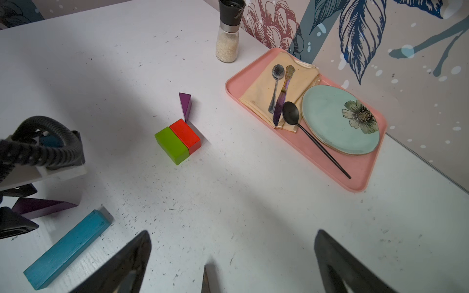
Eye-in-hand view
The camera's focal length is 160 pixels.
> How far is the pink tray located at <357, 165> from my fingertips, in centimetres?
39.1 cm.
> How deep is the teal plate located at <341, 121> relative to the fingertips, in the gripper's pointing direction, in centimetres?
33.8 cm.
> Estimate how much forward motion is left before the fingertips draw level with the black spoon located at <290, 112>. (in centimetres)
32.4 cm.
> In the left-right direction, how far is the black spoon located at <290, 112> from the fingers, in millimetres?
Right by 134 mm.
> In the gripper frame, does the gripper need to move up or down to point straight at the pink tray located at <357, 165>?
Down.
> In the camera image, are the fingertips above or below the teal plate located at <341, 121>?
Below.
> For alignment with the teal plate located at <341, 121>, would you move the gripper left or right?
Right.
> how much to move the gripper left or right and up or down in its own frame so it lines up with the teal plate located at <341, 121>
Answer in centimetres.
Right by 26.9 cm; down by 4.8 cm.
